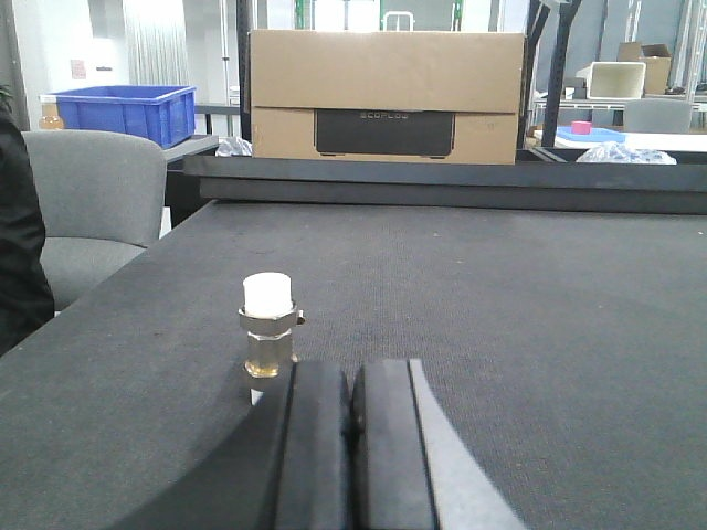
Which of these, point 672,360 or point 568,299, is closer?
point 672,360

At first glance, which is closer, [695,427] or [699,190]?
[695,427]

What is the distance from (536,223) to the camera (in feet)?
2.76

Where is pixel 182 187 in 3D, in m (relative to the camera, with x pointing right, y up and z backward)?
(-0.307, 0.104, -1.064)

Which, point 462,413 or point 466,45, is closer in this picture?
point 462,413

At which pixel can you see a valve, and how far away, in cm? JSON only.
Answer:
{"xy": [271, 327], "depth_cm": 34.6}

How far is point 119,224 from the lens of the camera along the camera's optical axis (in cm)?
106.1

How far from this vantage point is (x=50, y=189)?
1.09 meters

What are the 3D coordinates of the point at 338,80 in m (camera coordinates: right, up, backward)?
(-0.003, 0.256, -0.871)

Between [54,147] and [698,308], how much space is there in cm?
109.4

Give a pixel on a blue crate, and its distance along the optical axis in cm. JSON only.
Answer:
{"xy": [120, 109], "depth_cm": 137.0}

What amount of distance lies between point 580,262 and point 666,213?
335 mm

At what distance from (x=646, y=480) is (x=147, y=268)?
51.8 centimetres

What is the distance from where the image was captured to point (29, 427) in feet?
1.15

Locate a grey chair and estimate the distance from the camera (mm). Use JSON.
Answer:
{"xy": [94, 209], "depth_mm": 1071}

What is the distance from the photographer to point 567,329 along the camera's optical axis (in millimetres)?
498

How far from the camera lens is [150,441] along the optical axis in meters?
0.34

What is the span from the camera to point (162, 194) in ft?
3.49

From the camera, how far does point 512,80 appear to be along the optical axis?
2.834 feet

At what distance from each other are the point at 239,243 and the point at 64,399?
0.36 m

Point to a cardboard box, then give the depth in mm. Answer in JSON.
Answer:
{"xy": [386, 94], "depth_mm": 873}
